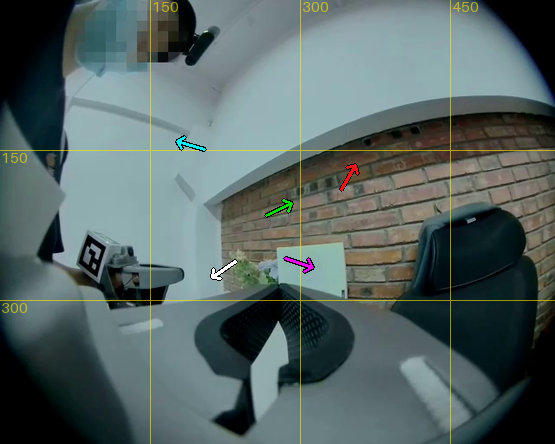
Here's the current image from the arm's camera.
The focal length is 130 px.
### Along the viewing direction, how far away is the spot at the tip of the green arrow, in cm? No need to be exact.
59 centimeters

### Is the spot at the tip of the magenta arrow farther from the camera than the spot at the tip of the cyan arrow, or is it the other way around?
the spot at the tip of the cyan arrow

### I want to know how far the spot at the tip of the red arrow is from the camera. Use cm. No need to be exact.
42 centimeters

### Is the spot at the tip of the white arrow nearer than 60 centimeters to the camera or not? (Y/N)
N

